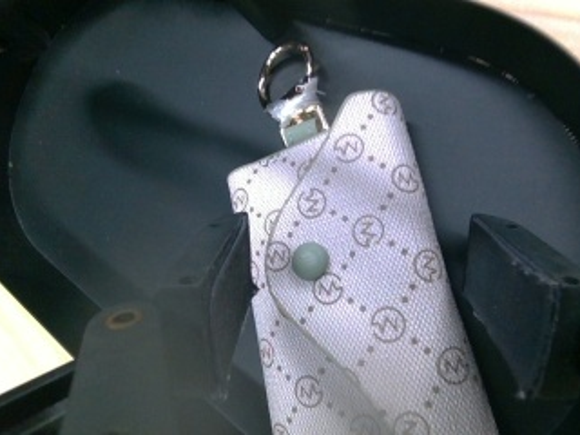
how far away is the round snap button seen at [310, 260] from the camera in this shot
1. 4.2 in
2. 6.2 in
1. 4.2 in
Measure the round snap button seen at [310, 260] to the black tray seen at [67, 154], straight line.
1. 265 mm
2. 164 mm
2. 164 mm
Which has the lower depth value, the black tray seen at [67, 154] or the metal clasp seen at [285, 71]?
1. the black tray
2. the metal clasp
2. the metal clasp
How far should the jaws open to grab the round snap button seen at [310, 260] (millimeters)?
10 mm
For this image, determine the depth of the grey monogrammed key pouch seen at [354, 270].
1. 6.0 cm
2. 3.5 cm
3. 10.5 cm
3. 10.5 cm
